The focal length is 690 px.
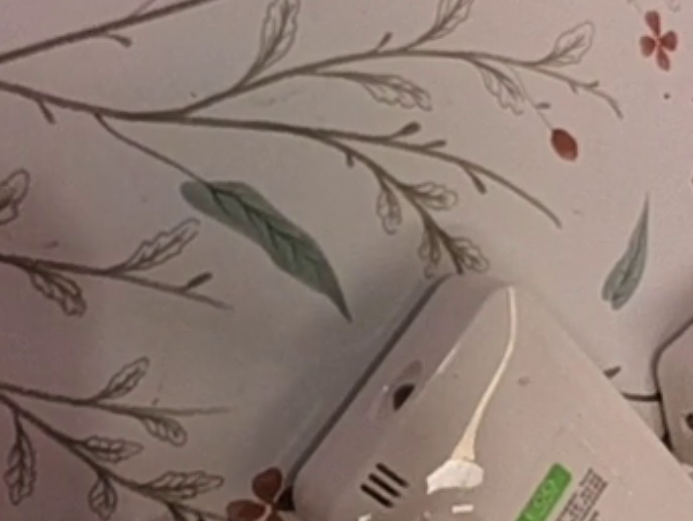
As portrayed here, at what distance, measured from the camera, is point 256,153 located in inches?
4.24

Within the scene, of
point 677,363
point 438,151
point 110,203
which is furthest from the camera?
point 677,363

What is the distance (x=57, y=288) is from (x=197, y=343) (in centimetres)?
2.3

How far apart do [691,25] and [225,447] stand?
0.477ft

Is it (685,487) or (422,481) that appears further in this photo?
(685,487)

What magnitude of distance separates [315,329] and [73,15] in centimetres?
6.3

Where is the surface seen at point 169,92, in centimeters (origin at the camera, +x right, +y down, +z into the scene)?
(-2.7, -2.5, 10.1)

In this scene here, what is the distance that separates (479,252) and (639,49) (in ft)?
0.213

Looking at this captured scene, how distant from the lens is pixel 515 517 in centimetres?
11.6

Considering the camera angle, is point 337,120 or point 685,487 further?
point 685,487

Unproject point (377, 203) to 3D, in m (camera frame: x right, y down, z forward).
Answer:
(0.005, -0.010, 0.118)

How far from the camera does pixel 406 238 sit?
0.397 feet

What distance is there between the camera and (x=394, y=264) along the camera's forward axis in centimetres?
12.0

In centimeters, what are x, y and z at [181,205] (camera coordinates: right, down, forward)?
(-2.5, -0.8, 10.3)

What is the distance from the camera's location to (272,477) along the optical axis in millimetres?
114

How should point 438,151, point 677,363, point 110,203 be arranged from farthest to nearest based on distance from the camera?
point 677,363, point 438,151, point 110,203

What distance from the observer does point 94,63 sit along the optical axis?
95mm

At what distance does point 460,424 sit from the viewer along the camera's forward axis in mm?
108

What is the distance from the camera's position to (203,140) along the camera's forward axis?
0.340ft

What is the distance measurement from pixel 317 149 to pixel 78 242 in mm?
41

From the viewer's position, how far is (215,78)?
0.340 feet
